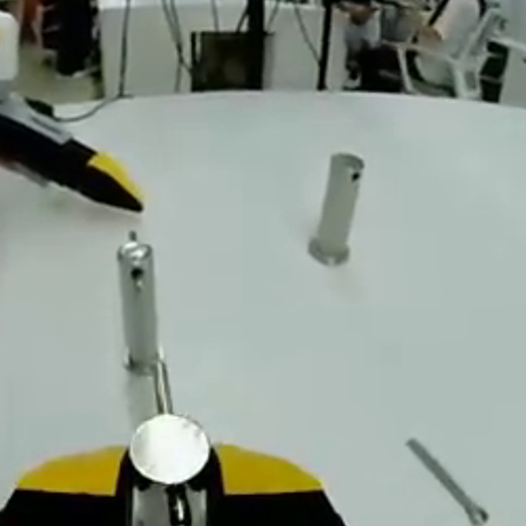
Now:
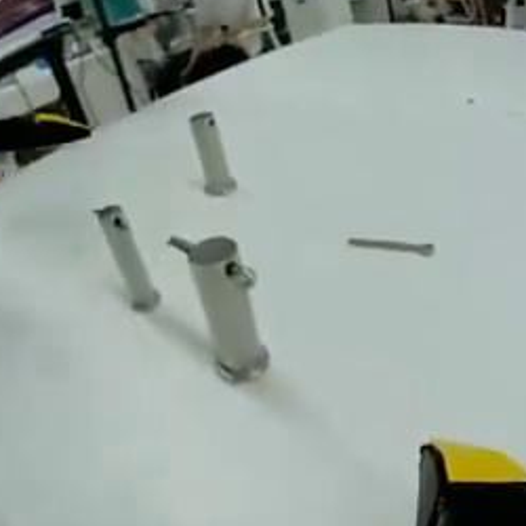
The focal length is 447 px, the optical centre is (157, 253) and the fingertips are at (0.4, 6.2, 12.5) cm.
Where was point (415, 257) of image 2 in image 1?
[463, 520]
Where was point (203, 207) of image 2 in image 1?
[295, 269]
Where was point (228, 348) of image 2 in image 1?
[155, 525]
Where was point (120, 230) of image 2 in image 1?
[141, 287]
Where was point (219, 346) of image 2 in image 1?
[149, 514]
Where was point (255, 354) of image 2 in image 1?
out of view
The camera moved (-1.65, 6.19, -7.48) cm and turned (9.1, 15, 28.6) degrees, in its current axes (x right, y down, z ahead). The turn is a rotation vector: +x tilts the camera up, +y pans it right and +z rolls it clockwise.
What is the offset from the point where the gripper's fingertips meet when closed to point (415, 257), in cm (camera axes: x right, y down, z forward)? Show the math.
In image 1: (463, 520)
Lens distortion: too large to triangulate
Estimated depth ≈ 22.0 cm
Right of the camera ≈ 14.4 cm
Down from the camera ≈ 0.2 cm
From the fingertips = (right, down, depth) - fingertips = (14.4, 0.2, 22.0) - (0.4, 6.2, 12.5) = (14.0, -6.0, 9.5) cm
Between the fingers? no
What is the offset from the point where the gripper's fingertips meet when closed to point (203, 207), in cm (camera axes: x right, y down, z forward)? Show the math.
In image 1: (295, 269)
Lens distortion: small
Corrected for the turn = (295, 269) rotated by (-9.1, -15, -28.6) degrees = (187, 298)
Shift in y = 298 - 207 = 91 px
Pixels from centre = 298 - 253 = 45 px
Depth = (focal length * move down - pixels from centre * move ahead) / shift = (447 * 6.19 - 45 * (-7.48)) / 91 = (2766.93 - (-336.6)) / 91 = 3103.53 / 91 = 34.1 cm
Right of the camera = (x - centre x) * depth / focal length = (203 - 157) * 34.1 / 447 = 3.5 cm
Down from the camera = (y - centre y) * depth / focal length = (207 - 253) * 34.1 / 447 = -3.5 cm
From the fingertips = (right, down, depth) - fingertips = (3.5, -3.5, 34.1) - (0.4, 6.2, 12.5) = (3.1, -9.7, 21.6) cm
Between the fingers? no
